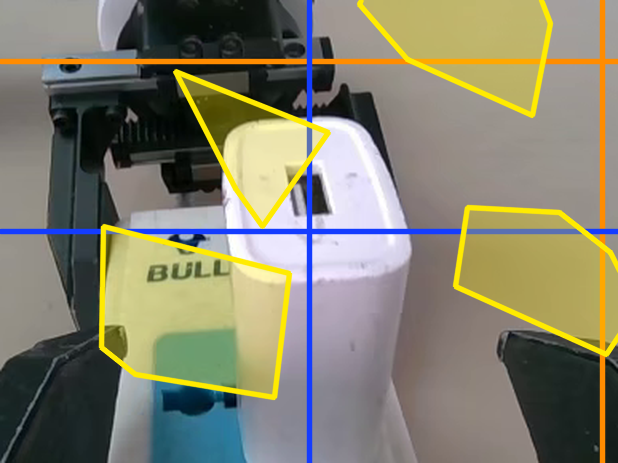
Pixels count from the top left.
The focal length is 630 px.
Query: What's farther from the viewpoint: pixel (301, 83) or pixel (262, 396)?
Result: Pixel (301, 83).
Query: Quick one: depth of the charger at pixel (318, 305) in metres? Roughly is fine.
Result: 0.09 m.
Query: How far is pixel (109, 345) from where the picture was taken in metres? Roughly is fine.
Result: 0.09 m.
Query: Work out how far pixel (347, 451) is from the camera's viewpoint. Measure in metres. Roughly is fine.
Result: 0.10 m.
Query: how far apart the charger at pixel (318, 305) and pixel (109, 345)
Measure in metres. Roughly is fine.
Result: 0.03 m.
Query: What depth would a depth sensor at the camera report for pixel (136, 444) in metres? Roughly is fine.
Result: 0.11 m.
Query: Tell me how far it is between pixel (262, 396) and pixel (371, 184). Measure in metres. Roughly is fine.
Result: 0.04 m.
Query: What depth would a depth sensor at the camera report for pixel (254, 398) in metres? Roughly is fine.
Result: 0.10 m.
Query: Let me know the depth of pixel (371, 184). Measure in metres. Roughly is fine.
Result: 0.10 m.
